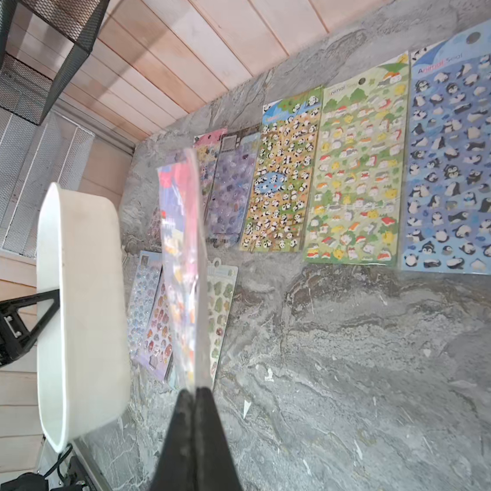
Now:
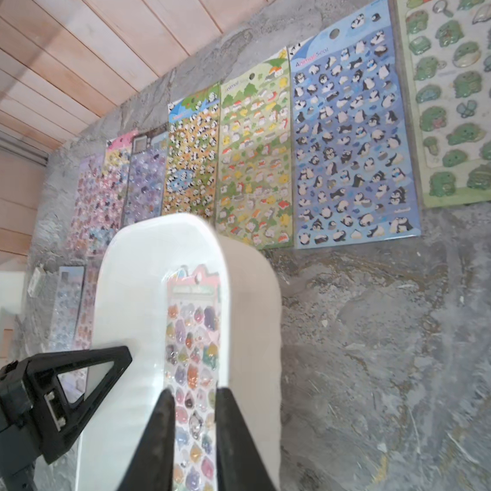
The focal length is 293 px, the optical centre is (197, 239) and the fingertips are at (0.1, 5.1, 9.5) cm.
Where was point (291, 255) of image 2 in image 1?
[393, 275]
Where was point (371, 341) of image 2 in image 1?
[485, 383]
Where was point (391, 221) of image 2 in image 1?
out of view
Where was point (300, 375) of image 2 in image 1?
[390, 400]
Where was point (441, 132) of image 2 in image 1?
out of view
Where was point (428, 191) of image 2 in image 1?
out of view
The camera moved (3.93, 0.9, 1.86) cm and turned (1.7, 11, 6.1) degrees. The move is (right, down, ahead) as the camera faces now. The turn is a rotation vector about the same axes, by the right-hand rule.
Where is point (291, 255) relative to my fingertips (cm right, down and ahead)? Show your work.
Match in image 1: (393, 275)
Lens distortion: small
Corrected for the turn = (393, 275) rotated by (-1.7, -11, -6.1) degrees = (323, 264)
Shift in x = 323 - 291 = 32 px
Pixels from centre = 323 - 197 = 126 px
Depth = (focal length * move right - pixels from centre * move ahead) / shift = (293 * 3.93 - 126 * 1.86) / 32 = (1151.49 - 234.36) / 32 = 917.13 / 32 = 28.7 cm
Right of the camera = (x - centre x) * depth / focal length = (291 - 197) * 28.7 / 293 = 9.2 cm
Down from the camera = (y - centre y) * depth / focal length = (255 - 239) * 28.7 / 293 = 1.6 cm
From the fingertips = (right, down, depth) - fingertips = (9.2, 1.6, 28.7) - (0.1, 5.1, 9.5) = (9.1, -3.5, 19.2) cm
Between the fingers? no
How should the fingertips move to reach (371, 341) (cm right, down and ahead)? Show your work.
Match in image 1: (485, 383)
Lens distortion: small
Corrected for the turn = (485, 383) rotated by (-1.7, -11, -6.1) degrees = (405, 347)
Shift in x = 405 - 371 = 34 px
Pixels from centre = 405 - 197 = 208 px
Depth = (focal length * move right - pixels from centre * move ahead) / shift = (293 * 3.93 - 208 * 1.86) / 34 = (1151.49 - 386.88) / 34 = 764.61 / 34 = 22.5 cm
Right of the camera: about 13.5 cm
Down from the camera: about 7.3 cm
From the fingertips = (right, down, depth) - fingertips = (13.5, 7.3, 22.5) - (0.1, 5.1, 9.5) = (13.4, 2.2, 13.0) cm
Between the fingers? no
